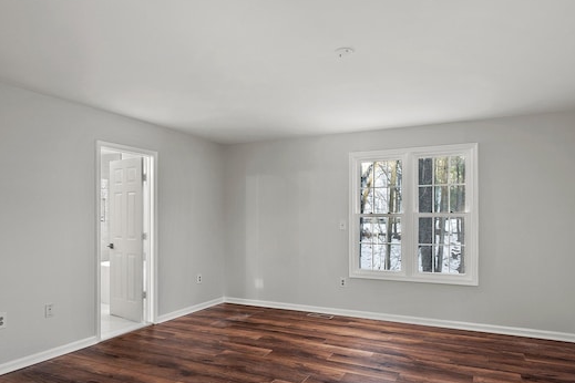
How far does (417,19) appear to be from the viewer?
7.56 ft

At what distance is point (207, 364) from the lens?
361 cm

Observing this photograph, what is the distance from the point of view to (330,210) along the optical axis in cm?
550

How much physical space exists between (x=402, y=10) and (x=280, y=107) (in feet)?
7.07

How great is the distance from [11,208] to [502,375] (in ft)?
14.3

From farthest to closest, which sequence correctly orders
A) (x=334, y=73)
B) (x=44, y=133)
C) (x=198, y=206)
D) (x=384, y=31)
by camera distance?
(x=198, y=206)
(x=44, y=133)
(x=334, y=73)
(x=384, y=31)

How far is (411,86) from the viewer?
11.5 feet

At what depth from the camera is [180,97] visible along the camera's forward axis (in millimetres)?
3908

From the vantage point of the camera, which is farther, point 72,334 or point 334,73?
point 72,334

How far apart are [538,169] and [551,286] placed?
1.27m

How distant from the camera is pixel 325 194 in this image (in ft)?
18.2

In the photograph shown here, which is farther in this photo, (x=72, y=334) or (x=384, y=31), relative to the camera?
(x=72, y=334)

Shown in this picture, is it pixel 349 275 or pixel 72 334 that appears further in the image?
pixel 349 275

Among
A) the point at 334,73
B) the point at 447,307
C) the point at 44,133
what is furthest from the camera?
the point at 447,307

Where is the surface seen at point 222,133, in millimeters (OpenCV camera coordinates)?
(-875, -779, 5510)

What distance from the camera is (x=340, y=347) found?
404cm

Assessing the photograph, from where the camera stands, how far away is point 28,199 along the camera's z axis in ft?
12.0

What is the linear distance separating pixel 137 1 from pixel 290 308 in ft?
14.7

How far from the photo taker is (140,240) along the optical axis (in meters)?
5.02

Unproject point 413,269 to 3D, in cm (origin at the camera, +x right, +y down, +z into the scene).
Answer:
(156, 97, 495)

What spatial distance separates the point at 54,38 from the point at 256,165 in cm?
365

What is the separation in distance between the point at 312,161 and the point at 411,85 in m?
2.34

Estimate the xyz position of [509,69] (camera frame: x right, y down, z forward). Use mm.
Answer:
(1684, -929, 3060)
